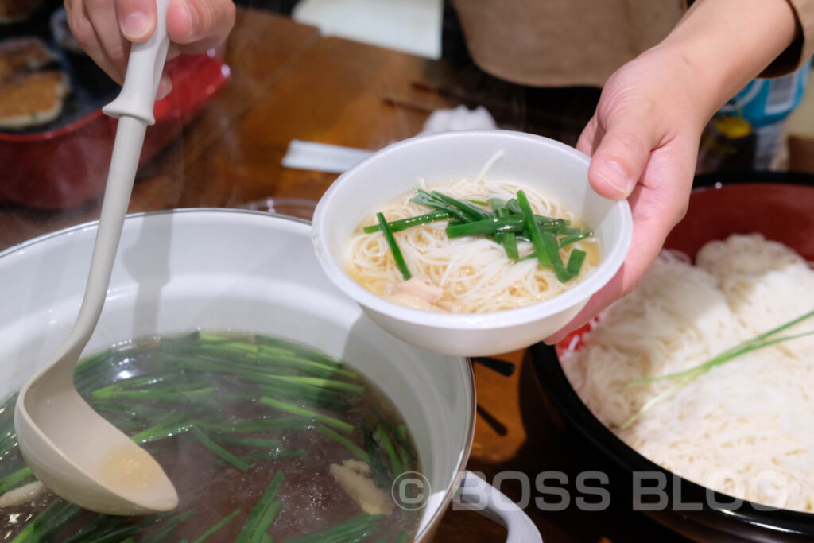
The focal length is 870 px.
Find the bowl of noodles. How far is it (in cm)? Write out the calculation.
Position in the image: (471, 240)
Endpoints: (312, 240), (630, 238)
Span in the image = sqrt((630 - 312)**2 + (240 - 238)**2) = 318 px
Actual span ~ 13.5 cm
Depth = focal length * actual span / span in the image = 870 * 13.5 / 318 = 36.9 cm
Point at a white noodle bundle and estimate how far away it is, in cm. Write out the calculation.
Position in the image: (463, 257)
Endpoints: (347, 250), (594, 265)
Span in the image = sqrt((594 - 347)**2 + (265 - 250)**2) = 247 px
Actual span ~ 10.5 cm
Depth = focal length * actual span / span in the image = 870 * 10.5 / 247 = 37.0 cm
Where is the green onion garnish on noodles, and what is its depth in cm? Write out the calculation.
Position in the image: (409, 222)
Endpoints: (364, 231), (448, 213)
Span in the image = sqrt((448 - 364)**2 + (231 - 213)**2) = 86 px
Actual span ~ 3.7 cm
Depth = focal length * actual span / span in the image = 870 * 3.7 / 86 = 37.4 cm
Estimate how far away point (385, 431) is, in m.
0.417
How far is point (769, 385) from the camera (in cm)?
49.8
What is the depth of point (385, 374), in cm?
42.7
